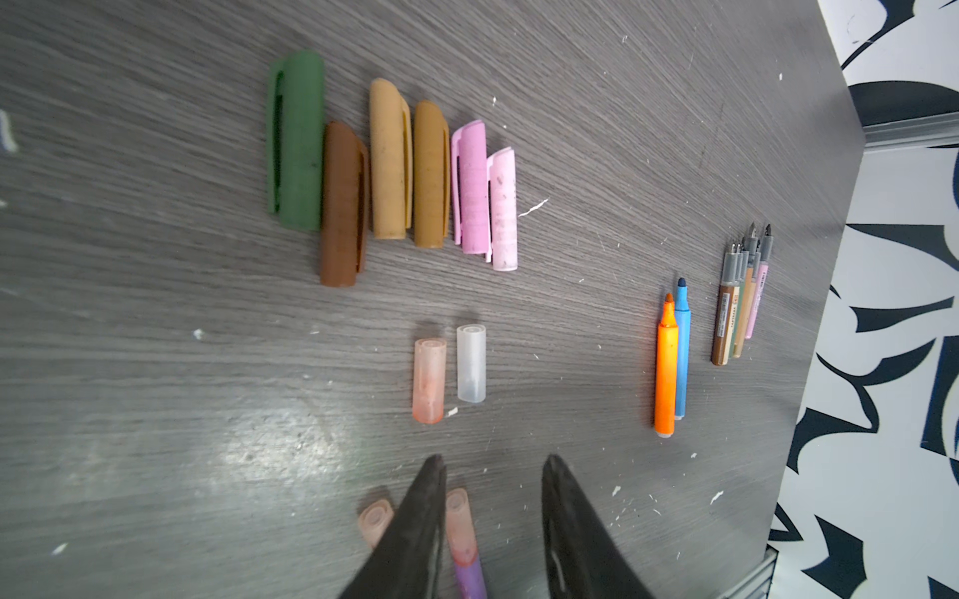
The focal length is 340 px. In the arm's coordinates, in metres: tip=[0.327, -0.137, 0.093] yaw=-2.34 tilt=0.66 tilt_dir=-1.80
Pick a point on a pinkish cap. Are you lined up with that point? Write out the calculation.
Pinkish cap: at (467, 142)
Going straight down, the gripper lands at: (392, 377)
Gap right in the image ≈ 0.036 m
Gap up in the image ≈ 0.103 m
Image right, in the arm's axes = (cos(yaw), sin(yaw)) = (cos(-2.34), sin(-2.34)) = (-0.696, -0.718)
Image up, in the arm's axes = (-sin(yaw), cos(yaw)) = (0.718, -0.696)
Move = gap right × image right + gap up × image up = 0.036 × (-0.696, -0.718) + 0.103 × (0.718, -0.696) = (0.049, -0.098) m
Goal = tip + move = (0.327, -0.137) + (0.049, -0.098) = (0.376, -0.235) m
Distance to move = √(0.049² + (-0.098)²) = 0.110 m
Lined up (within 0.02 m)? 0.110 ≥ 0.02, so no
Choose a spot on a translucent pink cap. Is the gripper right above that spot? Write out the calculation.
Translucent pink cap: at (431, 348)
Going straight down, the gripper lands at: (392, 377)
Gap right in the image ≈ 0.016 m
Gap up in the image ≈ 0.013 m
Image right, in the arm's axes = (cos(yaw), sin(yaw)) = (cos(-2.34), sin(-2.34)) = (-0.696, -0.718)
Image up, in the arm's axes = (-sin(yaw), cos(yaw)) = (0.718, -0.696)
Move = gap right × image right + gap up × image up = 0.016 × (-0.696, -0.718) + 0.013 × (0.718, -0.696) = (-0.002, -0.021) m
Goal = tip + move = (0.327, -0.137) + (-0.002, -0.021) = (0.325, -0.158) m
Distance to move = √((-0.002)² + (-0.021)²) = 0.021 m
Lined up (within 0.02 m)? 0.021 ≥ 0.02, so no
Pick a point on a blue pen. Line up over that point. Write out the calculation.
Blue pen: at (684, 315)
Going straight down, the gripper lands at: (392, 377)
Gap right in the image ≈ 0.247 m
Gap up in the image ≈ 0.000 m
Image right, in the arm's axes = (cos(yaw), sin(yaw)) = (cos(-2.34), sin(-2.34)) = (-0.696, -0.718)
Image up, in the arm's axes = (-sin(yaw), cos(yaw)) = (0.718, -0.696)
Move = gap right × image right + gap up × image up = 0.247 × (-0.696, -0.718) + 0.000 × (0.718, -0.696) = (-0.172, -0.177) m
Goal = tip + move = (0.327, -0.137) + (-0.172, -0.177) = (0.155, -0.314) m
Distance to move = √((-0.172)² + (-0.177)²) = 0.247 m
Lined up before moving (within 0.02 m)? 0.247 ≥ 0.02, so no
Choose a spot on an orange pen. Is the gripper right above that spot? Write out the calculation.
Orange pen: at (667, 350)
Going straight down, the gripper lands at: (392, 377)
Gap right in the image ≈ 0.224 m
Gap up in the image ≈ -0.026 m, after correcting for the viewing angle (in raw pixels, the point is above the landing spot)
Image right, in the arm's axes = (cos(yaw), sin(yaw)) = (cos(-2.34), sin(-2.34)) = (-0.696, -0.718)
Image up, in the arm's axes = (-sin(yaw), cos(yaw)) = (0.718, -0.696)
Move = gap right × image right + gap up × image up = 0.224 × (-0.696, -0.718) + (-0.026) × (0.718, -0.696) = (-0.175, -0.143) m
Goal = tip + move = (0.327, -0.137) + (-0.175, -0.143) = (0.152, -0.280) m
Distance to move = √((-0.175)² + (-0.143)²) = 0.226 m
Lined up (within 0.02 m)? 0.226 ≥ 0.02, so no
